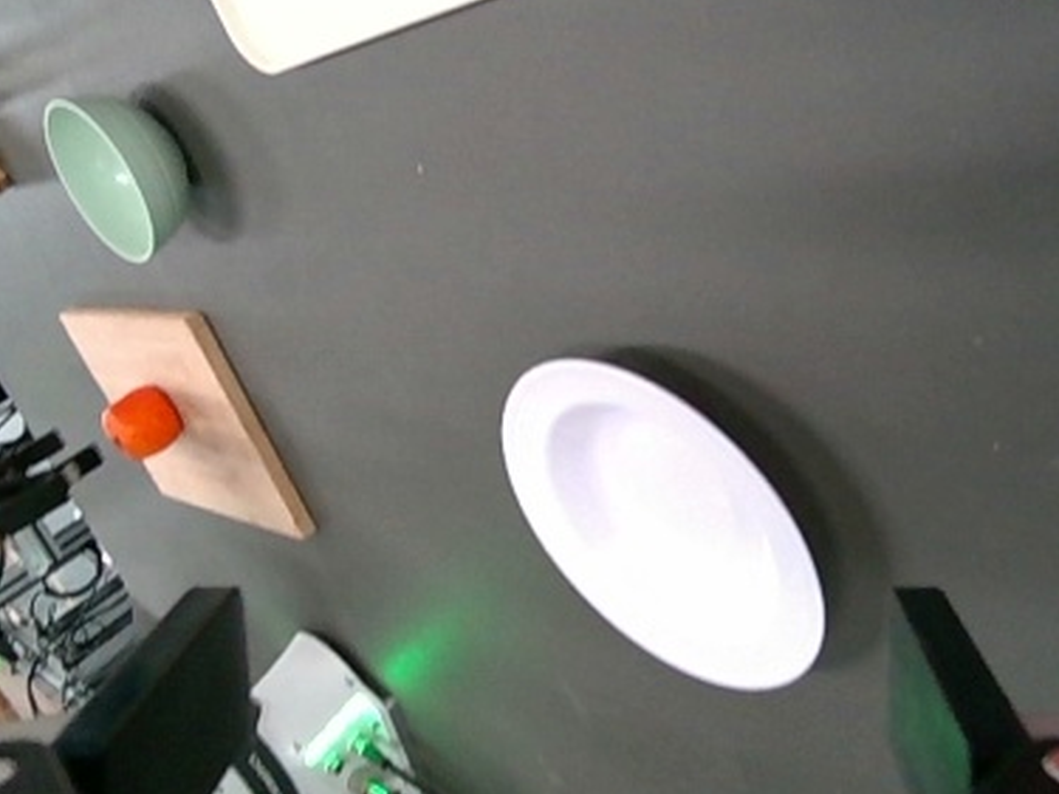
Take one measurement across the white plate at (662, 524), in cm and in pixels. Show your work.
True span ≈ 21.7 cm
Edges: (521, 383), (807, 669)
Span in pixels = sqrt((807 - 521)^2 + (669 - 383)^2) = 404 px
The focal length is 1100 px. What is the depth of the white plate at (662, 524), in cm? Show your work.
Distance from the camera = focal length * true span / span in pixels = 1100 * 21.7 / 404 = 59.1 cm
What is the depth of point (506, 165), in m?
0.59
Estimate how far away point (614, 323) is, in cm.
59.7
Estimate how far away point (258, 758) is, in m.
1.08
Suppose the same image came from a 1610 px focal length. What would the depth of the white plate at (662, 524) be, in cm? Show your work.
Distance from the camera = focal length * true span / span in pixels = 1610 * 21.7 / 404 = 86.5 cm
